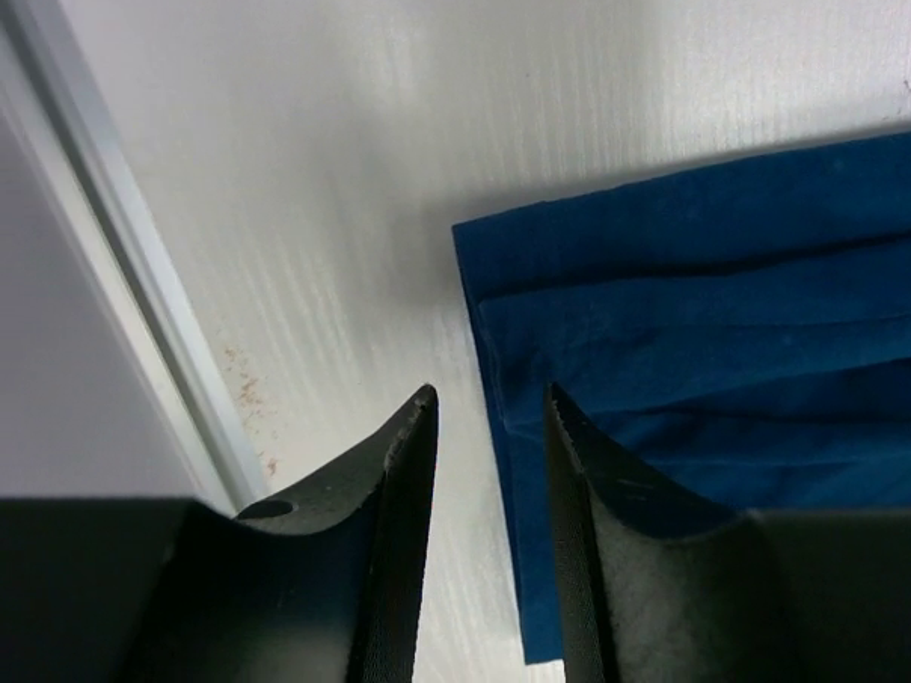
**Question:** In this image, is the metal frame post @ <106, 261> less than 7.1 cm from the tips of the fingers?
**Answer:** no

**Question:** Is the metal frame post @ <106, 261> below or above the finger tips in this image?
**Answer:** above

